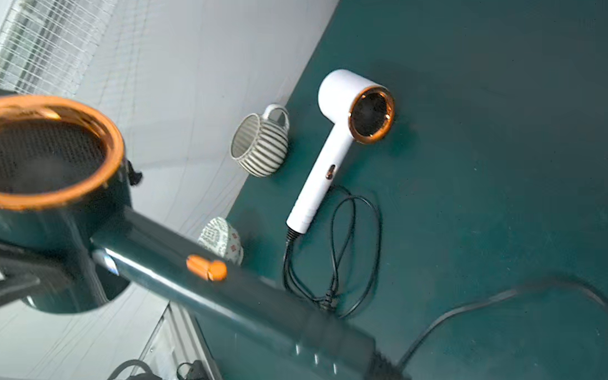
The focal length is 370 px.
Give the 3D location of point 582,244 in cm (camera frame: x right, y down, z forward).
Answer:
(25.0, 4.5, 31.0)

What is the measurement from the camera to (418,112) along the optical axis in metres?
0.526

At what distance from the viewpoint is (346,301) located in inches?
19.02

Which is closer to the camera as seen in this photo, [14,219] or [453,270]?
[14,219]

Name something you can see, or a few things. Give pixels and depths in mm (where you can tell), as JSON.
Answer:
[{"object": "green hair dryer", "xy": [235, 292], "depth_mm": 192}, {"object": "cord", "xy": [556, 282]}]

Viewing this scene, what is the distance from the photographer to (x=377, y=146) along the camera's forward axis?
1.832 ft

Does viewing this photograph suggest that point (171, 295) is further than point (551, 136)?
No

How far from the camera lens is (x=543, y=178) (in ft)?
1.181

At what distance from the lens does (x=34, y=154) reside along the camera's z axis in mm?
202

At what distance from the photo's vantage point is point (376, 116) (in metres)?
0.549

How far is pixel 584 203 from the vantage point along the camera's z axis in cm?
32.3

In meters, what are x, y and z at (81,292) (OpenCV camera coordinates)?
(-0.115, 0.051, 0.203)

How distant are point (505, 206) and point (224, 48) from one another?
0.589 meters

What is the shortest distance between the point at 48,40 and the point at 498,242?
0.682m

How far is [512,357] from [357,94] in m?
0.355

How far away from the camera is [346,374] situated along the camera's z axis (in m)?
0.185

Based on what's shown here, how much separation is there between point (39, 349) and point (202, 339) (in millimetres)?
356

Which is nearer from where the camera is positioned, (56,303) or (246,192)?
(56,303)
